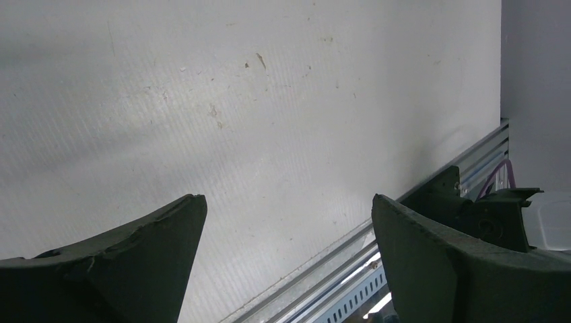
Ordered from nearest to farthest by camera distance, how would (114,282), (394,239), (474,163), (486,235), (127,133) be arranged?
(114,282)
(394,239)
(127,133)
(486,235)
(474,163)

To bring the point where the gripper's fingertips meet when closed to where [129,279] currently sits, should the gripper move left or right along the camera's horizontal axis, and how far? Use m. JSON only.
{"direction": "left", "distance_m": 0.044}

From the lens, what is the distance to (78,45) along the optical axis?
19.8 centimetres

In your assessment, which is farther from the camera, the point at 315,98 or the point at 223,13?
the point at 315,98

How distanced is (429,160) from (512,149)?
30.9 cm

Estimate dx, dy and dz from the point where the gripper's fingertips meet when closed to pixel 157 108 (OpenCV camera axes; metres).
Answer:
(-0.104, -0.063, 0.083)

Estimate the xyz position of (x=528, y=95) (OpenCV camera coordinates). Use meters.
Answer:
(0.466, -0.134, 0.563)

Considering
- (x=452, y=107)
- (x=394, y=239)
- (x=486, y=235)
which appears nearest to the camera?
(x=394, y=239)

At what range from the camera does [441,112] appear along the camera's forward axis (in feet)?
1.485

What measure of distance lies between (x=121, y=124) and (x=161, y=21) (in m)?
0.085

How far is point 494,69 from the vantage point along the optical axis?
526 mm

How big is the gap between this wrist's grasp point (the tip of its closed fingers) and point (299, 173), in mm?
173

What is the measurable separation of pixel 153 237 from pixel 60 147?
162 mm

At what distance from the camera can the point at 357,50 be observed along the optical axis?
336mm

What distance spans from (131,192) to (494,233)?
15.75 inches

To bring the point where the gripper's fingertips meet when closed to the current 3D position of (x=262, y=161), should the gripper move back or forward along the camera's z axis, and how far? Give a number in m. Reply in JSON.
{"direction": "forward", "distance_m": 0.144}

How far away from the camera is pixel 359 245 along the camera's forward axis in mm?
405

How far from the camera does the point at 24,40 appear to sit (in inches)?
7.21

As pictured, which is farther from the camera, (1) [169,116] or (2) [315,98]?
(2) [315,98]

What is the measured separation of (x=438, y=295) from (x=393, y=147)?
1.121 feet

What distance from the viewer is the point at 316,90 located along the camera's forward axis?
12.38 inches

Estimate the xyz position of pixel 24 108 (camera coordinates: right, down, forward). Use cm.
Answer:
(-17.3, -3.6, 18.9)

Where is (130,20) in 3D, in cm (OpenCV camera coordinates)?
(-11.6, -10.6, 21.2)

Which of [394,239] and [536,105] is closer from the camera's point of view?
[394,239]

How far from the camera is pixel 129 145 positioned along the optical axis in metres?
0.226

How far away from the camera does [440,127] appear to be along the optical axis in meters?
0.458

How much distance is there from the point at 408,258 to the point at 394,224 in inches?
0.67
